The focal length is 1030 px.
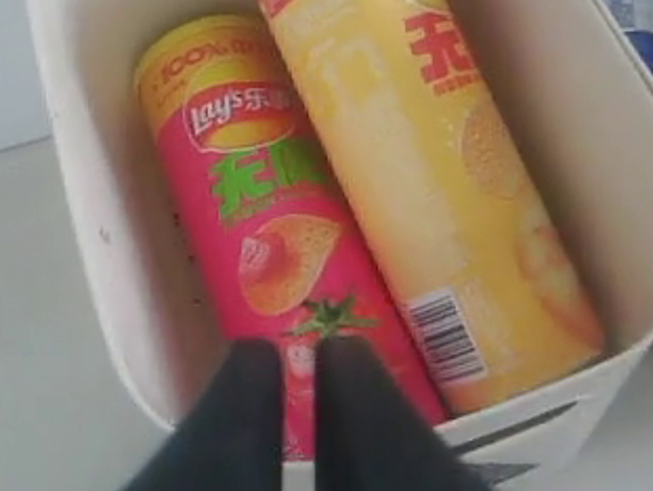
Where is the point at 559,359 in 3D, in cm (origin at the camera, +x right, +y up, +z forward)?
(7.9, -3.8, 35.6)

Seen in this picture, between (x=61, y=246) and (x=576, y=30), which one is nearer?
(x=576, y=30)

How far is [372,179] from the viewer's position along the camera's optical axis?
374 mm

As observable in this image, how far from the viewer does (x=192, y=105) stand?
1.399ft

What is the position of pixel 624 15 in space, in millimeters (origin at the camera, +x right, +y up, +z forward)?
(128, 99, 445)

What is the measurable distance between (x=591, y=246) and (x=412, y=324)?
0.069 m

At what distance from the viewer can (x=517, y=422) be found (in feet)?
0.981

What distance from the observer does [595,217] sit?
35.8cm

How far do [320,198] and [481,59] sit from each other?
8.7 centimetres

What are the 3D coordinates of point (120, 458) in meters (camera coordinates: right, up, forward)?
(-0.084, -0.087, 0.428)

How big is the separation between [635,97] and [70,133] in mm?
183

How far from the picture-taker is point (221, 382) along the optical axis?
105mm

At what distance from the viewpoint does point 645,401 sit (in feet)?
1.382

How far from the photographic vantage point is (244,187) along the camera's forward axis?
40.4 centimetres

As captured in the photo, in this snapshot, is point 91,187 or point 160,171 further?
point 160,171

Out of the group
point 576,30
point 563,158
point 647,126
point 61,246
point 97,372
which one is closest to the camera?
point 647,126

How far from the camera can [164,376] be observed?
0.340m

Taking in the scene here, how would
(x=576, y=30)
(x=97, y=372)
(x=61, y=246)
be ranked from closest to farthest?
(x=576, y=30) → (x=97, y=372) → (x=61, y=246)

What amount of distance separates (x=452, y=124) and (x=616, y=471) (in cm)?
15.1

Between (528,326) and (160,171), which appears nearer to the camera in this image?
(528,326)

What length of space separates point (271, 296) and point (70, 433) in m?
0.116

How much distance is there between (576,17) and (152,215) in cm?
20.0

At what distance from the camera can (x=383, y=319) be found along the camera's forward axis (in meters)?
0.381
